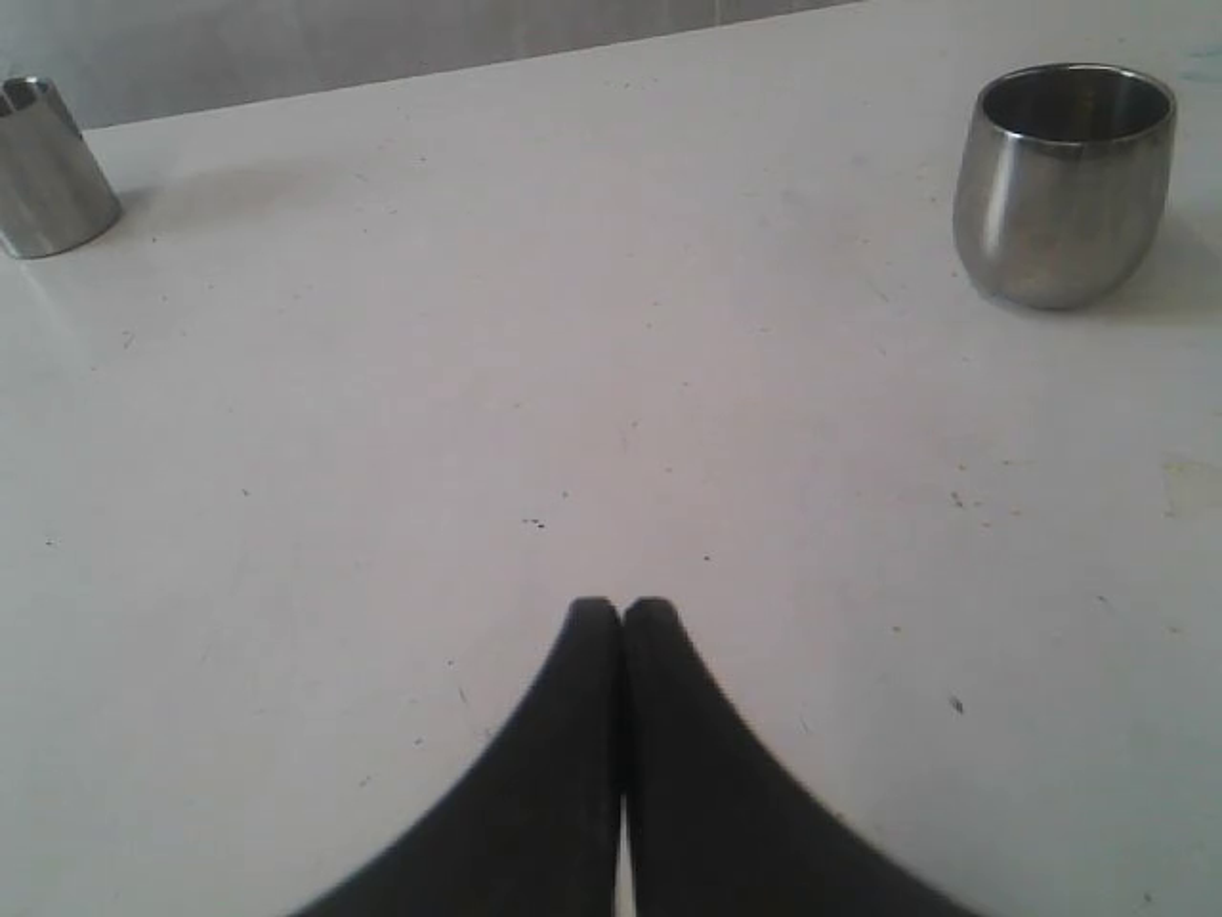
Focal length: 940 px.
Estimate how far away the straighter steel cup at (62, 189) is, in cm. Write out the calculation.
Actual size ≈ 8.4 cm
Edge pixels: (62, 100), (62, 253)
Size in pixels = 253 - 100 = 153 px
Depth = focal length * actual size / size in pixels = 940 * 8.4 / 153 = 51.6 cm
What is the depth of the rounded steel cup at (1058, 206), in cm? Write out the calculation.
Actual size ≈ 9.7 cm
Edge pixels: (1040, 309), (1085, 64)
Size in pixels = sqrt((1085 - 1040)^2 + (309 - 64)^2) = 249 px
Depth = focal length * actual size / size in pixels = 940 * 9.7 / 249 = 36.6 cm
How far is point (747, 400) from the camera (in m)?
0.356
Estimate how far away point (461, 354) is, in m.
0.407
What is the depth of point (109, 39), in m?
0.751
